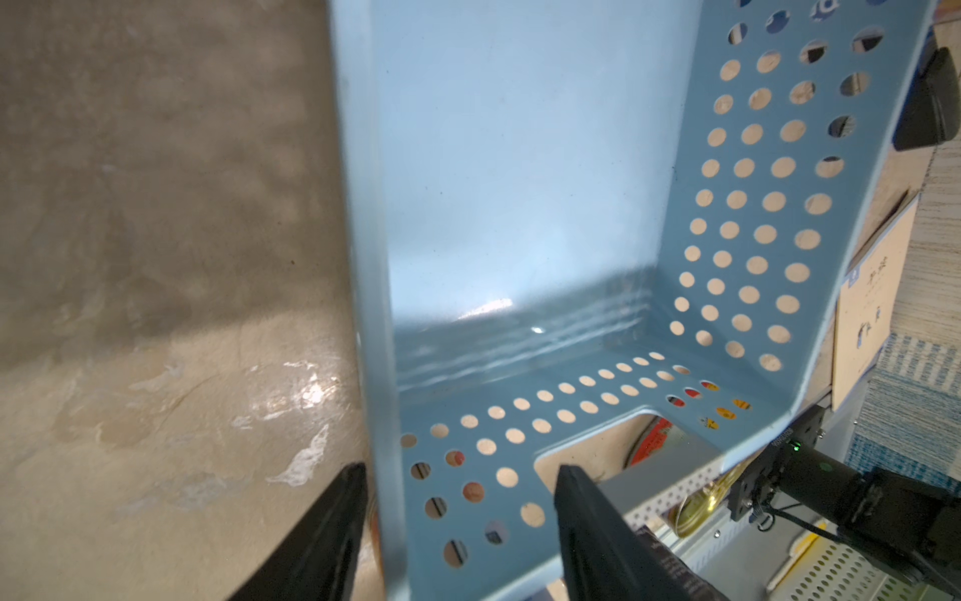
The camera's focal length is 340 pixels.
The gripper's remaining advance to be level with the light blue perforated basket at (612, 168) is 12.6 centimeters.
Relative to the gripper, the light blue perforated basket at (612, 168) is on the right.
